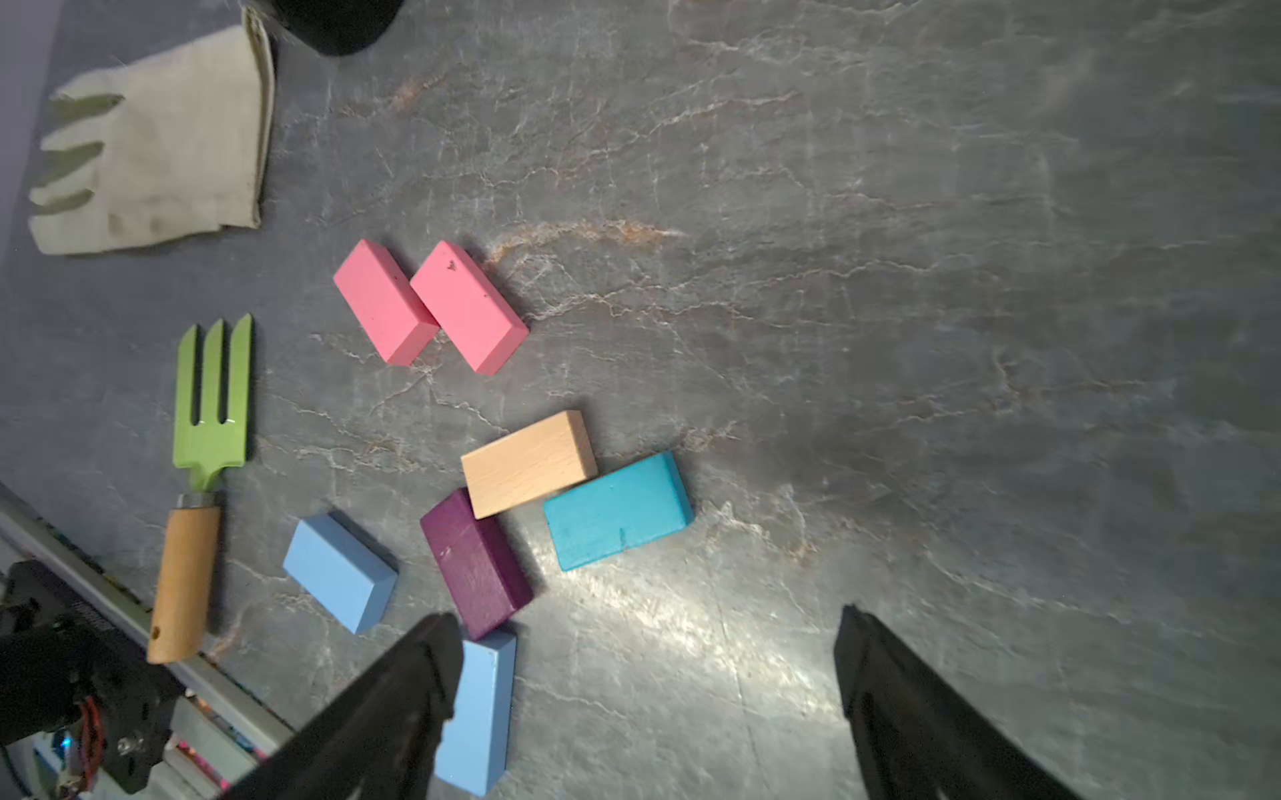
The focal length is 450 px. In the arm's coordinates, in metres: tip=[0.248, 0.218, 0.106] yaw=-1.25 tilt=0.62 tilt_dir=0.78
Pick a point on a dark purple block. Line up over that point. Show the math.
Dark purple block: pixel (478, 565)
Spot straight below the gripper: (715, 543)
Offset right in the picture ~ -0.107 m
Offset up in the picture ~ -0.014 m
Picture right, in the arm's axes = (cos(yaw), sin(yaw)) = (cos(-1.25), sin(-1.25)) = (0.315, -0.949)
Picture up, in the arm's axes = (-sin(yaw), cos(yaw)) = (0.949, 0.315)
Move = offset right * picture right + offset up * picture up = -0.107 * (0.315, -0.949) + (-0.014) * (0.949, 0.315) = (-0.047, 0.097) m
New position = tip + move = (0.248, 0.218) + (-0.047, 0.097) = (0.201, 0.315) m
Length of the move = sqrt((-0.047)**2 + 0.097**2) = 0.108 m
Lined up before the move (within 0.02 m)? 0.108 >= 0.02, so no
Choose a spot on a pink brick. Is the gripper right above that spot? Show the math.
Pink brick: pixel (397, 323)
Spot straight below the gripper: (715, 543)
Offset right in the picture ~ -0.156 m
Offset up in the picture ~ 0.093 m
Picture right, in the arm's axes = (cos(yaw), sin(yaw)) = (cos(-1.25), sin(-1.25)) = (0.315, -0.949)
Picture up, in the arm's axes = (-sin(yaw), cos(yaw)) = (0.949, 0.315)
Move = offset right * picture right + offset up * picture up = -0.156 * (0.315, -0.949) + 0.093 * (0.949, 0.315) = (0.039, 0.177) m
New position = tip + move = (0.248, 0.218) + (0.039, 0.177) = (0.287, 0.395) m
Length of the move = sqrt(0.039**2 + 0.177**2) = 0.181 m
Lined up (within 0.02 m)? 0.181 >= 0.02, so no
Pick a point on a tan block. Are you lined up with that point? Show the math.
Tan block: pixel (540, 459)
Spot straight below the gripper: (715, 543)
Offset right in the picture ~ -0.074 m
Offset up in the picture ~ 0.031 m
Picture right, in the arm's axes = (cos(yaw), sin(yaw)) = (cos(-1.25), sin(-1.25)) = (0.315, -0.949)
Picture up, in the arm's axes = (-sin(yaw), cos(yaw)) = (0.949, 0.315)
Move = offset right * picture right + offset up * picture up = -0.074 * (0.315, -0.949) + 0.031 * (0.949, 0.315) = (0.006, 0.080) m
New position = tip + move = (0.248, 0.218) + (0.006, 0.080) = (0.254, 0.298) m
Length of the move = sqrt(0.006**2 + 0.080**2) = 0.080 m
Lined up (within 0.02 m)? 0.080 >= 0.02, so no
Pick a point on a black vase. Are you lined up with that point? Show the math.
Black vase: pixel (340, 26)
Spot straight below the gripper: (715, 543)
Offset right in the picture ~ -0.197 m
Offset up in the picture ~ 0.246 m
Picture right, in the arm's axes = (cos(yaw), sin(yaw)) = (cos(-1.25), sin(-1.25)) = (0.315, -0.949)
Picture up, in the arm's axes = (-sin(yaw), cos(yaw)) = (0.949, 0.315)
Move = offset right * picture right + offset up * picture up = -0.197 * (0.315, -0.949) + 0.246 * (0.949, 0.315) = (0.171, 0.264) m
New position = tip + move = (0.248, 0.218) + (0.171, 0.264) = (0.419, 0.482) m
Length of the move = sqrt(0.171**2 + 0.264**2) = 0.315 m
Lined up (within 0.02 m)? 0.315 >= 0.02, so no
